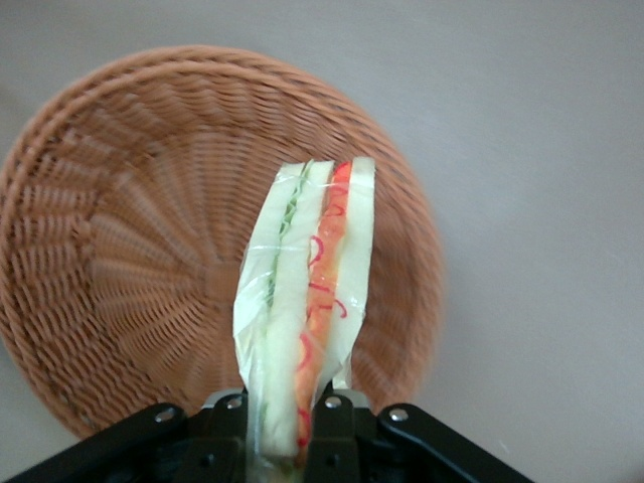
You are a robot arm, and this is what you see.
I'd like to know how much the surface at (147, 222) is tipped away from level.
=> 3 deg.
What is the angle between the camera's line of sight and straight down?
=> 12 deg.
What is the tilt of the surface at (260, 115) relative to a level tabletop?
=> 56 deg.
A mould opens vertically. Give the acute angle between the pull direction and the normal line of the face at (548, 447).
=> 0 deg.
